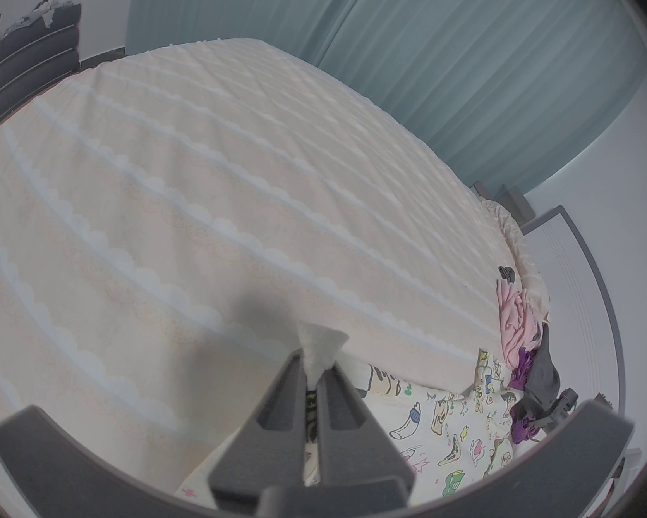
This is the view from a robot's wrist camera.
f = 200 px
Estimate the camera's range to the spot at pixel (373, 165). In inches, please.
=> approximately 15.1 in
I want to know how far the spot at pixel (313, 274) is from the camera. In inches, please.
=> approximately 7.8 in
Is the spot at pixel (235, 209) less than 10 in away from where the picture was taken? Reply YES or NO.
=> YES
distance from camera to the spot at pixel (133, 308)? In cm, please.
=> approximately 10.6 cm
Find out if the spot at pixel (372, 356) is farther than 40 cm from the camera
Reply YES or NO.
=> NO
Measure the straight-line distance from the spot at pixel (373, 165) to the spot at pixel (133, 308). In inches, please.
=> approximately 17.0 in
